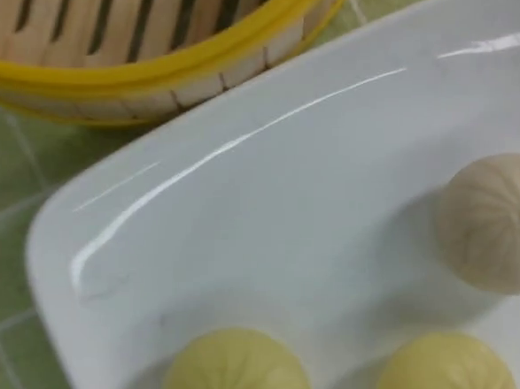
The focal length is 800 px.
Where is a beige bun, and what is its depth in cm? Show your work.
Location: (509, 222)
Endpoints: (508, 153), (508, 294)
Apparent size = 294 - 153 = 141 px
Actual size ~ 5.1 cm
Depth = focal length * actual size / apparent size = 800 * 5.1 / 141 = 28.9 cm
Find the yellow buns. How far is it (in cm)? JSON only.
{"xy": [229, 384], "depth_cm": 28.4}
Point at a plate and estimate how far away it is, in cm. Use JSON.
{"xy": [296, 219], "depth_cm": 31.9}
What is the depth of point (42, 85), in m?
0.262
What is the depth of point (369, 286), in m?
0.319
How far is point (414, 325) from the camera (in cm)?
31.9
